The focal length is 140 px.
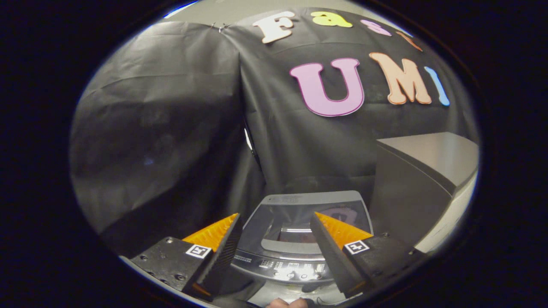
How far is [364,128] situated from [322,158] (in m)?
0.249

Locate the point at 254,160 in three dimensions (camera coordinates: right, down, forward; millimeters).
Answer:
(-105, 3, 626)

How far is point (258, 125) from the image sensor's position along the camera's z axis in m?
0.578

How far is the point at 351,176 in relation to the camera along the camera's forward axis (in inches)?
23.41

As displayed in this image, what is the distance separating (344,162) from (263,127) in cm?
40.7

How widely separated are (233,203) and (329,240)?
18.57 inches

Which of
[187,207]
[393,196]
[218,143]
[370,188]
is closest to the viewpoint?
[393,196]

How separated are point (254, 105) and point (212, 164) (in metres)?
0.334

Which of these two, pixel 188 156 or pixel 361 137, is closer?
pixel 188 156

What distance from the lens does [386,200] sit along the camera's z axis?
263 mm

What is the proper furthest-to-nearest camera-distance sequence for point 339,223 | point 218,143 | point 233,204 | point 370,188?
point 370,188
point 233,204
point 218,143
point 339,223

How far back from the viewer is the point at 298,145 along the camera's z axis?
64.1cm

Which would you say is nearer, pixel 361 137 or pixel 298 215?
pixel 298 215

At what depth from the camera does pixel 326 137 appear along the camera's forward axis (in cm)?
59.0

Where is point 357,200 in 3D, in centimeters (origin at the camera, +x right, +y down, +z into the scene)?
(26.2, 15.4, 39.3)

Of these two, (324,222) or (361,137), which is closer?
(324,222)

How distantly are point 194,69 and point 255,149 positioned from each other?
0.470 meters

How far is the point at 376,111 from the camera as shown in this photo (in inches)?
17.85

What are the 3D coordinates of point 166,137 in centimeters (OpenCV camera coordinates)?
(-28.3, -6.5, 26.9)

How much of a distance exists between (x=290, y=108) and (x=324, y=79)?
0.738 feet

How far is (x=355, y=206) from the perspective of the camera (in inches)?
14.69

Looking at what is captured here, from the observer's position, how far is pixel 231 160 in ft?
1.671

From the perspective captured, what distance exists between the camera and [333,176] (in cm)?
63.4
